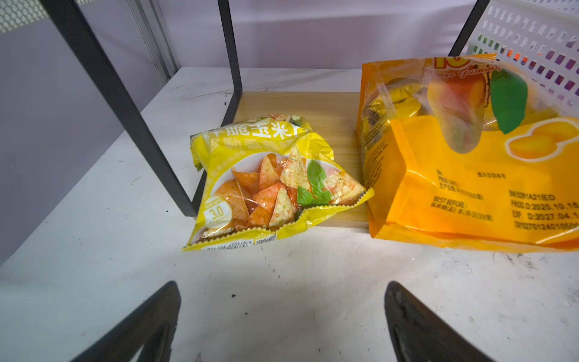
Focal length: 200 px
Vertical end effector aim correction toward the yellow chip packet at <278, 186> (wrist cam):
up
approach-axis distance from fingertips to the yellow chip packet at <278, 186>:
60 mm
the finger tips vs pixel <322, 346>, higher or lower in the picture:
higher
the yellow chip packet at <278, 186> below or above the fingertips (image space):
above
